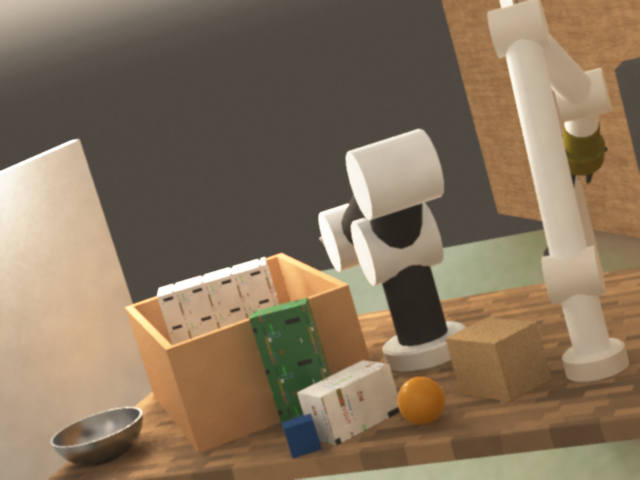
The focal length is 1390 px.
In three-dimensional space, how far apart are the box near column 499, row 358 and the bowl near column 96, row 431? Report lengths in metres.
0.73 metres
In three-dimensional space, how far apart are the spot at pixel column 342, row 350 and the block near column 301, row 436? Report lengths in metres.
0.23 metres
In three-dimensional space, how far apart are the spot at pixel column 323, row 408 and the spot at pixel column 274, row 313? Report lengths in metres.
0.18 metres
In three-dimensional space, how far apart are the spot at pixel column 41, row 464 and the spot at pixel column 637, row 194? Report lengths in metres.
3.95 metres
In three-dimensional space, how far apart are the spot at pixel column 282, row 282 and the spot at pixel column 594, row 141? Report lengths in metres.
0.64 metres
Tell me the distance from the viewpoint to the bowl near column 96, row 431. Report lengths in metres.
2.28 metres
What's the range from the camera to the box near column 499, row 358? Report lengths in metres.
1.93 metres
